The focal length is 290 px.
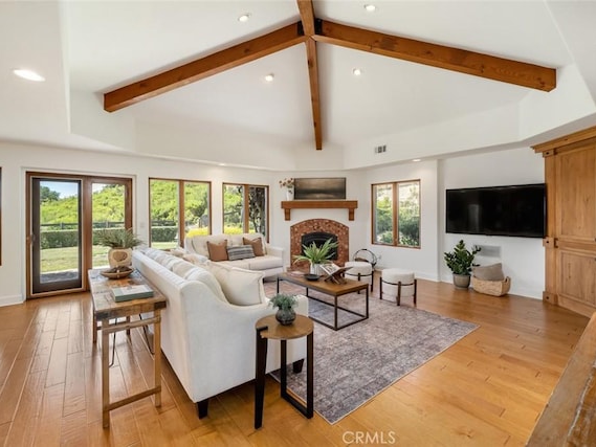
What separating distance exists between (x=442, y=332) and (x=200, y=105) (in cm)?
496

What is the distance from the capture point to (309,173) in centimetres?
721

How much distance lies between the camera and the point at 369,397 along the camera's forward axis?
2220 millimetres

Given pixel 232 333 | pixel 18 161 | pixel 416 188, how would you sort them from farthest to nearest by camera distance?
pixel 416 188 > pixel 18 161 > pixel 232 333

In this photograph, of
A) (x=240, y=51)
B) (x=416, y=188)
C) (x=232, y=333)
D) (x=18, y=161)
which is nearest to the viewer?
(x=232, y=333)

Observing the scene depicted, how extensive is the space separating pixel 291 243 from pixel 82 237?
427 cm

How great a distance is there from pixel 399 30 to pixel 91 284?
409 cm

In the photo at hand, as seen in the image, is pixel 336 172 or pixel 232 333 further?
pixel 336 172

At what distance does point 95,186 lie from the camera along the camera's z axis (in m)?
5.22

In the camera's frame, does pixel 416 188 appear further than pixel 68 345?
Yes

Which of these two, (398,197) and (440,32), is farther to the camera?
(398,197)

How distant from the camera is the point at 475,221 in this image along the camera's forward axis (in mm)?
5176

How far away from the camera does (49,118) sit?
11.0ft

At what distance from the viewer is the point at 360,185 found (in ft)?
23.4

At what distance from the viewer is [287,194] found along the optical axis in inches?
281

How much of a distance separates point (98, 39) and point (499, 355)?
5.09 meters

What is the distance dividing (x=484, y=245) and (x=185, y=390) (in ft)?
17.8

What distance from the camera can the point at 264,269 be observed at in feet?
18.6

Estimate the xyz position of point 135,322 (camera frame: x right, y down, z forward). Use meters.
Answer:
(-1.16, 0.71, 2.05)

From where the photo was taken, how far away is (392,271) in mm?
4534

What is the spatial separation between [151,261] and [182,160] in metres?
3.43

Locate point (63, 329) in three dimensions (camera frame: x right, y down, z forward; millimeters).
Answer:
(-2891, 1303, 3531)

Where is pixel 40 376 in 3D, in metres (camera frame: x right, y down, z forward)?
(-2.28, 1.35, 2.54)
